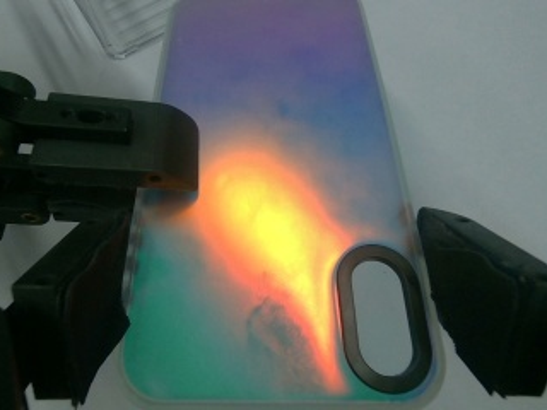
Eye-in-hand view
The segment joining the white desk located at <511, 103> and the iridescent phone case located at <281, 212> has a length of 6.6 in.
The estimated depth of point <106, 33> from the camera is 8.4 in.
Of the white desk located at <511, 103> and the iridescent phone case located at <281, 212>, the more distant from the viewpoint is the white desk.
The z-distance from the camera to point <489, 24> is 8.3 in.
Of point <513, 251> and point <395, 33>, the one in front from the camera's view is point <513, 251>.
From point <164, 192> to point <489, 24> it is 8.3 in.
